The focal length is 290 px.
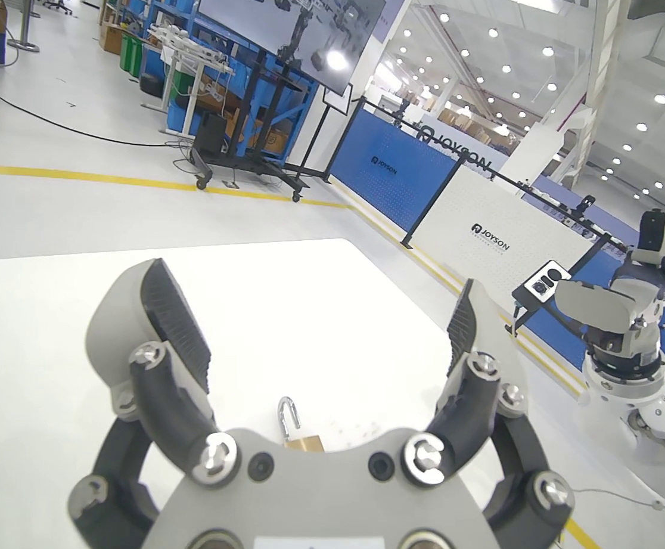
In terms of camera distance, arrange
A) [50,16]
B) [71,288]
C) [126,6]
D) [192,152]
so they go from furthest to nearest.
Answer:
1. [126,6]
2. [50,16]
3. [192,152]
4. [71,288]

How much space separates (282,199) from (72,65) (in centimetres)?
289.8

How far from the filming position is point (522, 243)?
2.761m

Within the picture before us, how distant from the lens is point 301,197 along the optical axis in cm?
302.2

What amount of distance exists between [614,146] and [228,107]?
8.228m

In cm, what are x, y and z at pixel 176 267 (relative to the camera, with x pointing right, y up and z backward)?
(-23.2, 1.0, -41.4)

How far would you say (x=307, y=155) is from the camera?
333.0 centimetres

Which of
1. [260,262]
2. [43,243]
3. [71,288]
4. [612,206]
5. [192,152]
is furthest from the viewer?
[612,206]

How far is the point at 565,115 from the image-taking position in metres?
5.355

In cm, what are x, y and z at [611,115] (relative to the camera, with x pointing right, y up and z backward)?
(583.3, 330.7, -547.5)

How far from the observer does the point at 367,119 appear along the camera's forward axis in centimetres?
351.9

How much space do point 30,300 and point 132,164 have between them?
6.972 ft

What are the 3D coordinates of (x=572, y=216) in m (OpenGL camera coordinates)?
(2.327, 0.565, -2.676)

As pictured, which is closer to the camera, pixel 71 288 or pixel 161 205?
pixel 71 288

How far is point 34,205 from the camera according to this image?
124.2 cm

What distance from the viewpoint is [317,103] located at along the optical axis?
10.040 ft

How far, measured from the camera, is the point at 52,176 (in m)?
1.427

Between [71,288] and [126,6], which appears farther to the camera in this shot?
[126,6]

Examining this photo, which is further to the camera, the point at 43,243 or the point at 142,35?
the point at 142,35

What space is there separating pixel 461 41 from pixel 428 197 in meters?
5.897

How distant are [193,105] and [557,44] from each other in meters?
6.551

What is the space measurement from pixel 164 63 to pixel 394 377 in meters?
4.742

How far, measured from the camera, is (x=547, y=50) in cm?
510.4
